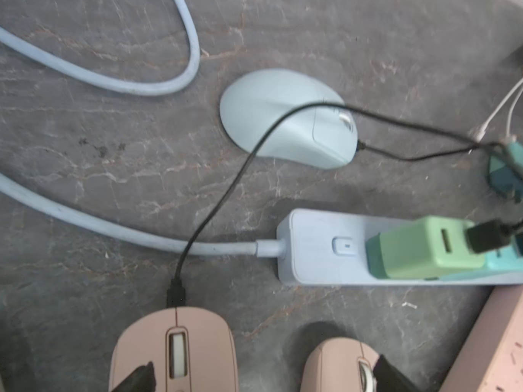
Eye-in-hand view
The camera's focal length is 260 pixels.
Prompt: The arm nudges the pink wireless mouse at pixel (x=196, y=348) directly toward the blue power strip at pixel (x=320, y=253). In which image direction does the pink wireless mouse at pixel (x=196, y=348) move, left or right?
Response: Right.

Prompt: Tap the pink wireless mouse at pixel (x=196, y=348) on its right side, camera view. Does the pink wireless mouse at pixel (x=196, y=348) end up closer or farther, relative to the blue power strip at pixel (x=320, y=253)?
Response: Farther.

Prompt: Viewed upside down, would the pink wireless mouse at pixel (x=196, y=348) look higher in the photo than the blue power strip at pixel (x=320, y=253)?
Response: Yes.

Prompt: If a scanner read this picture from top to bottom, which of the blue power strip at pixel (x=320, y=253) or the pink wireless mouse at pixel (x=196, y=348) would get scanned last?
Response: The pink wireless mouse.

